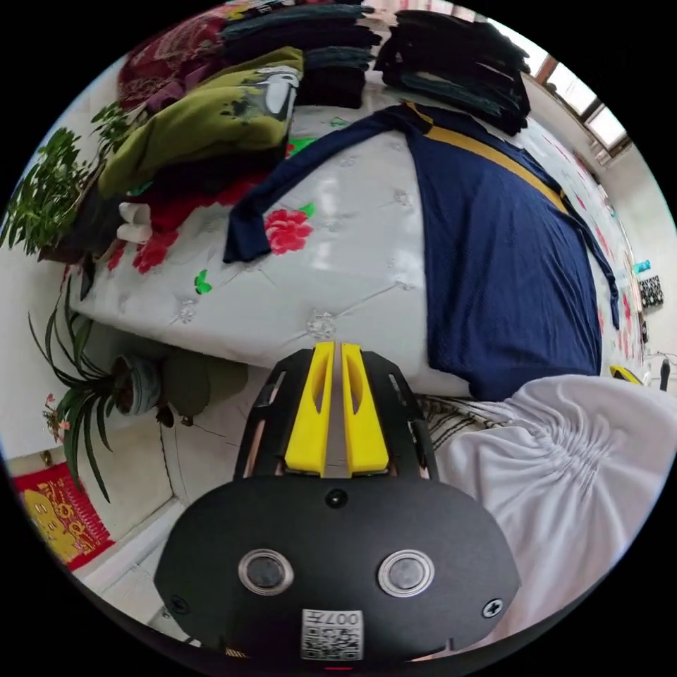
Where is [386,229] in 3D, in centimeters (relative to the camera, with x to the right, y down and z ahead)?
(7.1, -17.4, 27.4)

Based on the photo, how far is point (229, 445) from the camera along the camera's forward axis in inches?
46.39

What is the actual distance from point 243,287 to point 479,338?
0.353m

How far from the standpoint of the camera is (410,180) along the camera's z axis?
0.923ft

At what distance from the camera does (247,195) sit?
0.234 m

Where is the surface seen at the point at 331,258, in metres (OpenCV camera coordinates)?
(-0.013, -0.119, 0.268)

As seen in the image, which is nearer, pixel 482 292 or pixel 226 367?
pixel 482 292

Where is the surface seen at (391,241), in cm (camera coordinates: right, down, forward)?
(7.8, -15.1, 27.1)

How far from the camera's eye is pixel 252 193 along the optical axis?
236mm

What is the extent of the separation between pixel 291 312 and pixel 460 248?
282 millimetres

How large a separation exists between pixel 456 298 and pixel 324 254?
0.202 m

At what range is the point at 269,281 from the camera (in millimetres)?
263

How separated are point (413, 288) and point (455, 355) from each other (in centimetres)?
11.0

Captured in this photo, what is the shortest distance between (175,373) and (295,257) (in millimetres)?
926

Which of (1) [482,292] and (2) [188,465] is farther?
(2) [188,465]

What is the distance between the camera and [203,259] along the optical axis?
269 millimetres

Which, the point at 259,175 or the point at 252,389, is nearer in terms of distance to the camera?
the point at 259,175

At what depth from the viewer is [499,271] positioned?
0.859ft

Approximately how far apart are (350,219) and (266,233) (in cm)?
13.3

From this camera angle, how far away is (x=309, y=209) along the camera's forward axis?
0.276m

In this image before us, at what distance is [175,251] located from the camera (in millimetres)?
272
